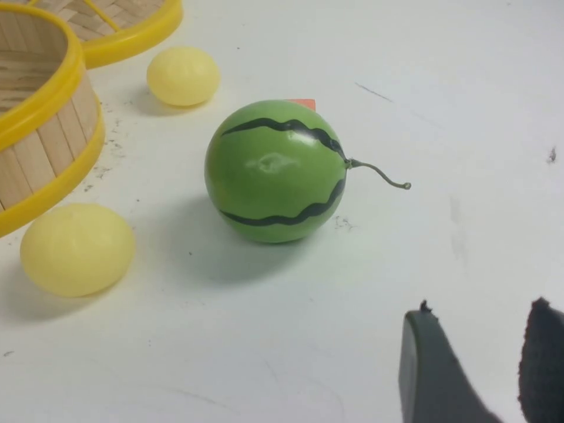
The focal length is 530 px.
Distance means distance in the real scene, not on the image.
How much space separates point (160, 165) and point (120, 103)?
94 millimetres

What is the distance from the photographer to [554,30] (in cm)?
49.0

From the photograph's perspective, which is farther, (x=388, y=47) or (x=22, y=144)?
(x=388, y=47)

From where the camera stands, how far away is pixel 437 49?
1.545 ft

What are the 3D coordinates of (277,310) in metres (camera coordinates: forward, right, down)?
(0.265, -0.003, 0.050)

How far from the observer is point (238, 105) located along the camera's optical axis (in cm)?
41.4

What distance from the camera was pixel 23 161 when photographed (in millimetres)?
300

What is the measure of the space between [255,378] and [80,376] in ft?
0.262

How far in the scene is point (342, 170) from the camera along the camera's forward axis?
27.3 cm

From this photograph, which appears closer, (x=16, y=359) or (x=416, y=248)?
(x=16, y=359)

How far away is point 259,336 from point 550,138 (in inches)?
9.78

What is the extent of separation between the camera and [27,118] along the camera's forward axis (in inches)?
11.56

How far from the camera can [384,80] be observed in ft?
1.431

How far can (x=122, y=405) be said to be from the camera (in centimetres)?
23.0

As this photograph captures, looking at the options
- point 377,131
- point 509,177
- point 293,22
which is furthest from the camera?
point 293,22

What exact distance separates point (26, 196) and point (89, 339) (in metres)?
0.107

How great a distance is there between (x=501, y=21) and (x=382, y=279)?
350mm

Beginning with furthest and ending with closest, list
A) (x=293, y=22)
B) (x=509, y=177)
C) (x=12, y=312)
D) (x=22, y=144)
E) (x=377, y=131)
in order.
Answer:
(x=293, y=22), (x=377, y=131), (x=509, y=177), (x=22, y=144), (x=12, y=312)

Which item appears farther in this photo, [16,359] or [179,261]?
[179,261]

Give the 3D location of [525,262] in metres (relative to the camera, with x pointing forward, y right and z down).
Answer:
(0.284, 0.128, 0.027)

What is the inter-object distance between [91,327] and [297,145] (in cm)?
13.5

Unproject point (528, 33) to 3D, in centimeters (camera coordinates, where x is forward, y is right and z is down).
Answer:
(48.8, 22.1, -16.0)

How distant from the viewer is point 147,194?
1.104 ft
